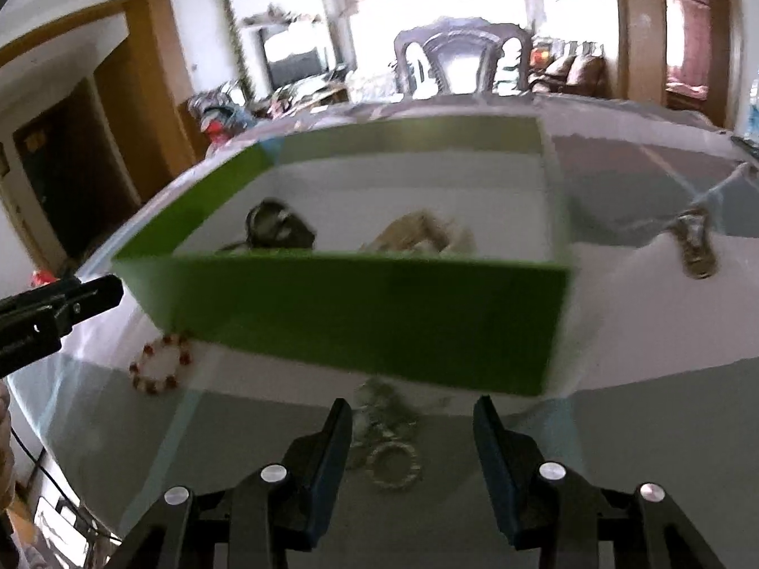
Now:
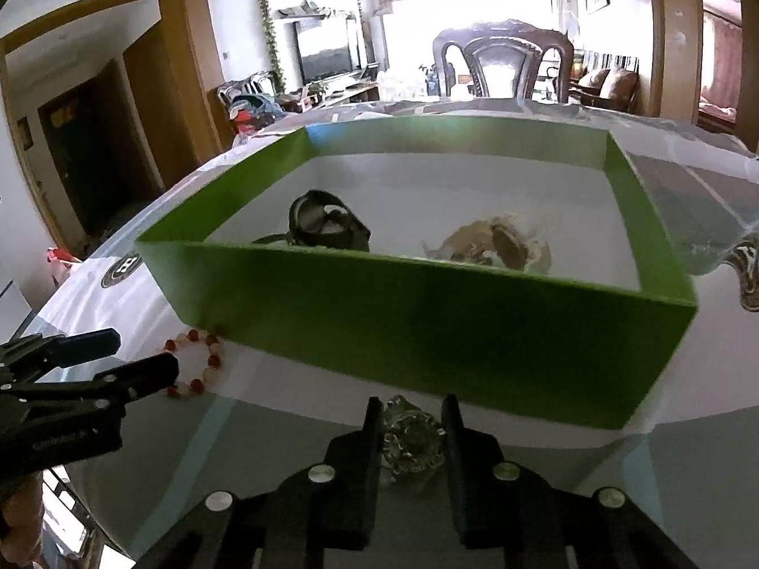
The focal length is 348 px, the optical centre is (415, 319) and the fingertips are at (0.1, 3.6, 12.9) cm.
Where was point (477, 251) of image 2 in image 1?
[407, 241]
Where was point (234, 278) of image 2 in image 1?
[200, 285]
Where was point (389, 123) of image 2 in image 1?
[338, 130]
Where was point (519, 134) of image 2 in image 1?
[458, 129]
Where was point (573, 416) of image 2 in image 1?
[488, 384]
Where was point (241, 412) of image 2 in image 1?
[208, 401]
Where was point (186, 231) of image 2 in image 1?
[156, 246]
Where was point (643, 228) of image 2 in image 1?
[552, 205]
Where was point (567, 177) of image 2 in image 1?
[501, 165]
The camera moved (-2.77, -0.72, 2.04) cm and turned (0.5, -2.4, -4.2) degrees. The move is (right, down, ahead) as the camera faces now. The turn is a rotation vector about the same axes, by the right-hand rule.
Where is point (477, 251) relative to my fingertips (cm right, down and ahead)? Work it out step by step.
Same point in image 1: (407, 241)
Lens distortion: small
With the camera's turn undone = (407, 241) rotated by (-0.5, 2.4, 4.2) degrees = (427, 244)
Disparity in x = 427 - 477 = -50 px
Pixels from centre = 427 - 415 = 12 px
Depth = (focal length * move right - pixels from centre * move ahead) / disparity = (348 * (-2.77) - 12 * 2.04) / (-50) = (-963.96 - 24.48) / (-50) = -988.44 / (-50) = 19.8 cm
Right of the camera = (x - centre x) * depth / focal length = (477 - 415) * 19.8 / 348 = 3.5 cm
Down from the camera = (y - centre y) * depth / focal length = (251 - 319) * 19.8 / 348 = -3.9 cm
From the fingertips = (right, down, depth) - fingertips = (3.5, -3.9, 19.8) - (0.1, 3.6, 12.9) = (3.4, -7.5, 6.9) cm
Between the fingers? no
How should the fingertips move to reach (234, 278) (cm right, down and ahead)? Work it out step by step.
Same point in image 1: (200, 285)
Lens distortion: too large to triangulate
Depth by eye ~ 13.9 cm
Right of the camera ~ -8.0 cm
Down from the camera ~ -1.8 cm
From the fingertips = (right, down, depth) - fingertips = (-8.0, -1.8, 13.9) - (0.1, 3.6, 12.9) = (-8.1, -5.4, 1.0) cm
Between the fingers? no
